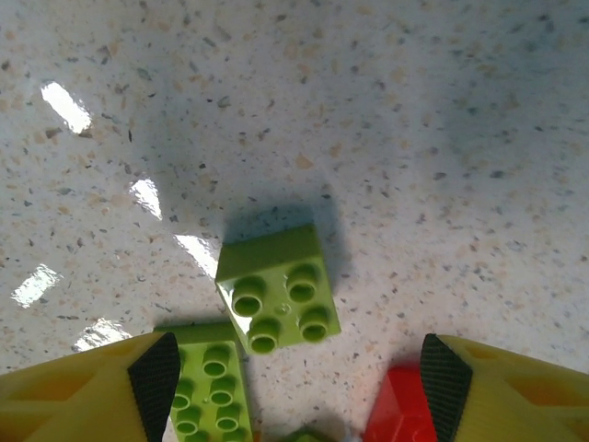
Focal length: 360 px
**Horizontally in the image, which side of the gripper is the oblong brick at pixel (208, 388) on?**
left

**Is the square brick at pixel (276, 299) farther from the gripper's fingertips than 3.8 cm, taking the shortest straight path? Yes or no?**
no

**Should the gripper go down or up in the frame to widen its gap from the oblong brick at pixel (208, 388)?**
up

